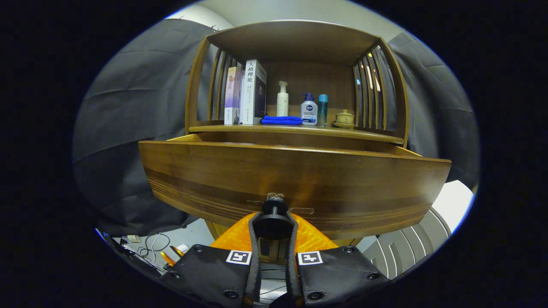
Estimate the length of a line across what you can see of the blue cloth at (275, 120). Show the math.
Real span ≈ 13.3 cm
Opposite edges: (261, 120), (302, 120)
Apparent span = 302 - 261 = 41 px
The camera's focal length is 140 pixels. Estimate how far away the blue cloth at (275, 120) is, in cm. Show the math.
Distance = focal length × real span / apparent span = 140 × 13.3 / 41 = 45.4 cm
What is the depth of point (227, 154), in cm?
14.3
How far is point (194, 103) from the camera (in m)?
0.30
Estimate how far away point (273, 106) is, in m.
0.58
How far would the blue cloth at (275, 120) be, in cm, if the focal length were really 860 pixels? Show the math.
Distance = focal length × real span / apparent span = 860 × 13.3 / 41 = 279.0 cm
